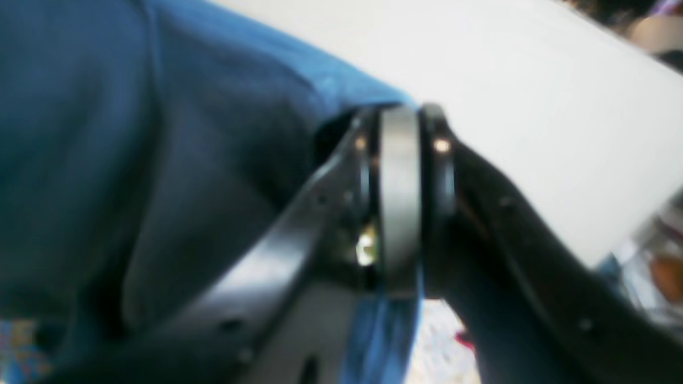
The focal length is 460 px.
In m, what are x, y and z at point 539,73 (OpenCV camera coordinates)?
(0.223, -0.134, 0.486)

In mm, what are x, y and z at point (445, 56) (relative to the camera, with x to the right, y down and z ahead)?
(122, -159, 521)

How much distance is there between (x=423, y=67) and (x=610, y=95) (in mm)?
215

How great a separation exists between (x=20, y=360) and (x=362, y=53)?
1.577 feet

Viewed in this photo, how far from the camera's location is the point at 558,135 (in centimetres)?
52.0

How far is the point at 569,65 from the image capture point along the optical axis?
46.8 centimetres

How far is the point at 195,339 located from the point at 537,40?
0.502 metres

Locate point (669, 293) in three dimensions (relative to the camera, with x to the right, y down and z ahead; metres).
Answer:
(0.731, 0.230, 0.949)

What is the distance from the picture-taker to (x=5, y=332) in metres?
0.529

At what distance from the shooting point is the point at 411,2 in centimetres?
49.9

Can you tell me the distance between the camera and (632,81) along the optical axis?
44.9 centimetres

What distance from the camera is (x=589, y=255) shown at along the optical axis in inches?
23.72

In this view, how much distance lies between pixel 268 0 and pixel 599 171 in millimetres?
459

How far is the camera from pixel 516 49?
18.99 inches

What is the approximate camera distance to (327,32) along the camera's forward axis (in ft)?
1.855

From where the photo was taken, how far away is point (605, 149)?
50.5cm

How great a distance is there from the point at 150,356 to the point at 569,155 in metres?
0.563
